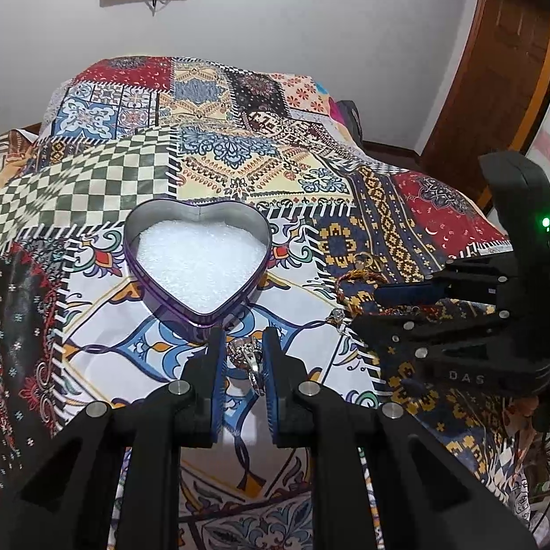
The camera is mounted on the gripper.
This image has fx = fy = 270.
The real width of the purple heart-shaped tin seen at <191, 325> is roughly 8 centimetres.
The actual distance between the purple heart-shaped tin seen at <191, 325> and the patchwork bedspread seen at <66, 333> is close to 8 centimetres.
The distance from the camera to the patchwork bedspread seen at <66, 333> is 14 centimetres.
